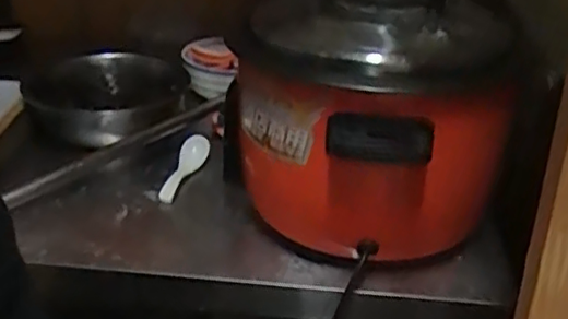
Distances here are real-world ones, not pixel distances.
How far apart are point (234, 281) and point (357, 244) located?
0.460 feet

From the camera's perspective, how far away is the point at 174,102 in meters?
1.091

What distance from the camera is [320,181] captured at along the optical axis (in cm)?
73.1

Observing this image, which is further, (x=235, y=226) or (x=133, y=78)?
(x=133, y=78)

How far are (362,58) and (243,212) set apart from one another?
0.278m

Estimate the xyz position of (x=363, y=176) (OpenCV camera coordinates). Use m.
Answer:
(0.077, 0.016, 0.686)

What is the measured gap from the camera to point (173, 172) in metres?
0.956

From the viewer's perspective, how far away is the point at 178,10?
3.963 feet

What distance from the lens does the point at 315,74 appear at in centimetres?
66.9

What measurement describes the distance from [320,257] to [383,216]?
11.5cm

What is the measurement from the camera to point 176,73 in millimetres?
1069

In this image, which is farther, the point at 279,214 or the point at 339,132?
the point at 279,214

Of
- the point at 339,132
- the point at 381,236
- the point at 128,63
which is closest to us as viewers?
the point at 339,132

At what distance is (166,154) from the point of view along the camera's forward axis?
3.270 ft

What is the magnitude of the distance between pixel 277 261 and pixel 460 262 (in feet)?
0.673

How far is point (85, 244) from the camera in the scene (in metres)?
0.807

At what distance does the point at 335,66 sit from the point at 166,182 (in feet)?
1.191

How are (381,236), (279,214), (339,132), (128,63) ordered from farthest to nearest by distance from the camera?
(128,63), (279,214), (381,236), (339,132)

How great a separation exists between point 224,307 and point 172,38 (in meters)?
0.616

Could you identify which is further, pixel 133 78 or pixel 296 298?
pixel 133 78

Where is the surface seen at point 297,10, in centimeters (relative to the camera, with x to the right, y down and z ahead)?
(1.5, -16.5, 78.0)

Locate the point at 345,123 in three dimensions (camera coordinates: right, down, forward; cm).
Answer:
(5.8, -3.3, 66.5)

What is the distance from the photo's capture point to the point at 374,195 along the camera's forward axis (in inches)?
27.34
